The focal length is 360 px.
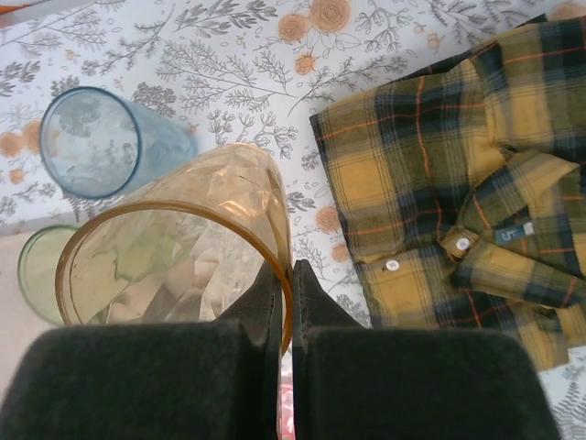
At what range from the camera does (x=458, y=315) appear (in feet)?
1.159

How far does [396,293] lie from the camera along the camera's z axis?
358mm

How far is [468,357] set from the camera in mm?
34

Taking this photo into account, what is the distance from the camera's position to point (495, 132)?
1.052ft

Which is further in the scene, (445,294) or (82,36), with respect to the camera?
(82,36)

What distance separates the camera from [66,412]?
31 mm

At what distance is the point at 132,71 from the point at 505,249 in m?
0.433

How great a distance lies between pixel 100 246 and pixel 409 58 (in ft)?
1.105

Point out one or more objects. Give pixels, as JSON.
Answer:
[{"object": "amber glass", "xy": [173, 266]}]

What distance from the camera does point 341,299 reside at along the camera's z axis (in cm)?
40.0

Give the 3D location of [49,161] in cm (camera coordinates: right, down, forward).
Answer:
(-18.6, -4.3, 27.1)

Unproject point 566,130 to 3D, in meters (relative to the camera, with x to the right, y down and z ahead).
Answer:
(0.245, -0.079, 0.321)

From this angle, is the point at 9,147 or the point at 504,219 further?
the point at 9,147

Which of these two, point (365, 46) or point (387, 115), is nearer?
point (387, 115)

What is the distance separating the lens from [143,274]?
16.5 centimetres

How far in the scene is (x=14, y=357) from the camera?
46.1cm

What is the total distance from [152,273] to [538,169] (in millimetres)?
326

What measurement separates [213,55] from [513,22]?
0.300 metres
